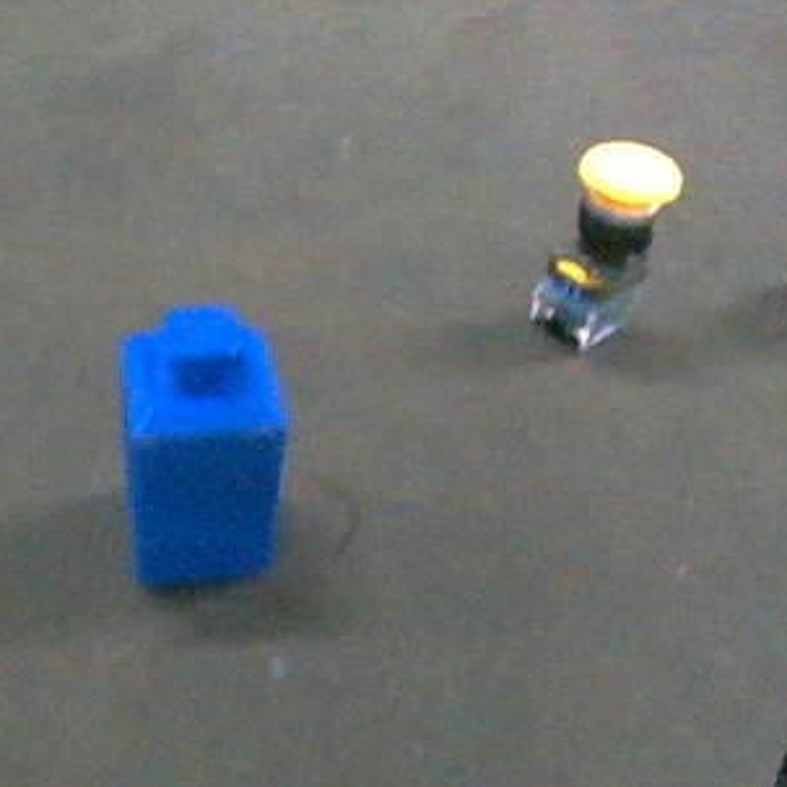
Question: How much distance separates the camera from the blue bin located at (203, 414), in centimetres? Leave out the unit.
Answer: 30.7

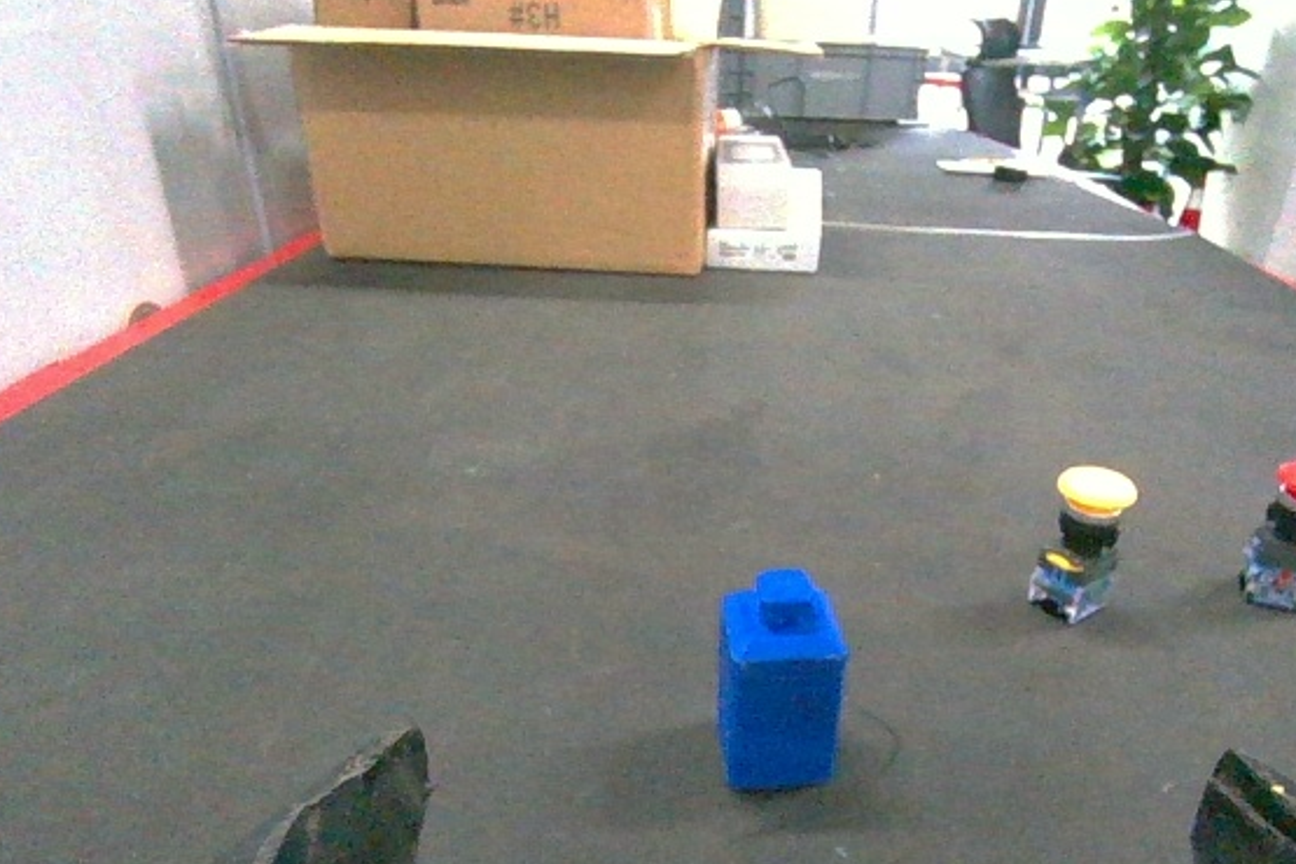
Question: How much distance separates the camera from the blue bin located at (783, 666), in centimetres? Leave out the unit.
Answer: 36.8

